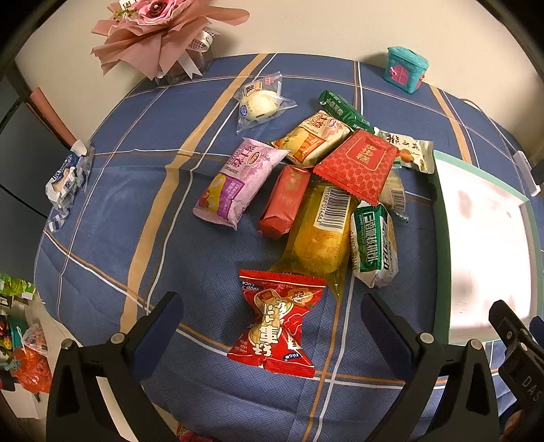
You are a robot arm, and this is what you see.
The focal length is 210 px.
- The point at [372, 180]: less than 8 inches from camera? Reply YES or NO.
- YES
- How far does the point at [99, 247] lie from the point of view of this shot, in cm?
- The depth is 22.6 centimeters.
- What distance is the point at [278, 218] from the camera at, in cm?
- It's roughly 16.6 centimeters from the lens.
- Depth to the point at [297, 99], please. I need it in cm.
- Around 28.1 centimeters.
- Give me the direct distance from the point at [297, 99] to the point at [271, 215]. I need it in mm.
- Roughly 233 millimeters in a straight line.
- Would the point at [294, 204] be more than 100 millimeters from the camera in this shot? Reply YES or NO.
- YES
